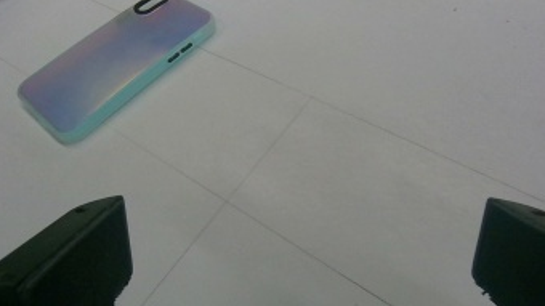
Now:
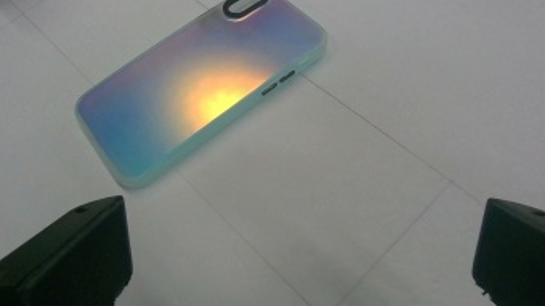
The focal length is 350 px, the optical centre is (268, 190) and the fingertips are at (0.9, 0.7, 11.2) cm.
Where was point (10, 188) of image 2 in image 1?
out of view
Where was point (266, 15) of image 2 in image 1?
[167, 9]
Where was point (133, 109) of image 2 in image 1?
[66, 85]
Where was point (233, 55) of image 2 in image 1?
[142, 38]
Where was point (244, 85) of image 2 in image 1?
[152, 58]
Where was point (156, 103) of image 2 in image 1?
[84, 78]
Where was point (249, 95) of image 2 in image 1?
[157, 62]
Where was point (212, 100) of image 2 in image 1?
[128, 71]
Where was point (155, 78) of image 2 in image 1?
[82, 61]
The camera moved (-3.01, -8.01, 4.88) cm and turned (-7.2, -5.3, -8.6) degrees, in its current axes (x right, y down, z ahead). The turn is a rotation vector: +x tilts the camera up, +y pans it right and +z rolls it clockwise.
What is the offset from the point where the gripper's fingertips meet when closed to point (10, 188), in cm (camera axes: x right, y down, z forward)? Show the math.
Match in image 1: out of view, so can't triangulate
Estimated depth ~ 20.6 cm
Right of the camera ~ -15.4 cm
Down from the camera ~ -0.1 cm
From the fingertips = (right, down, depth) - fingertips = (-15.4, -0.1, 20.6) - (0.9, 0.7, 11.2) = (-16.3, -0.8, 9.4) cm
Would the fingertips close on that exact spot? no
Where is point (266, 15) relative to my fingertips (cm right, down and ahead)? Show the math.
Match in image 1: (167, 9)
Lens distortion: small
With the camera's turn undone = (167, 9) rotated by (7.2, 5.3, 8.6) degrees = (228, -58)
Shift in y = -58 - 15 = -73 px
Pixels from centre = -58 - 190 = -248 px
Depth = (focal length * move down - pixels from centre * move ahead) / shift = (350 * (-8.01) - (-248) * 4.88) / (-73) = (-2803.5 - (-1210.24)) / (-73) = -1593.26 / (-73) = 21.8 cm
Right of the camera = (x - centre x) * depth / focal length = (266 - 268) * 21.8 / 350 = -0.1 cm
Down from the camera = (y - centre y) * depth / focal length = (15 - 190) * 21.8 / 350 = -10.9 cm
From the fingertips = (right, down, depth) - fingertips = (-0.1, -10.9, 21.8) - (0.9, 0.7, 11.2) = (-1.0, -11.6, 10.6) cm
Would the fingertips close on that exact spot? no
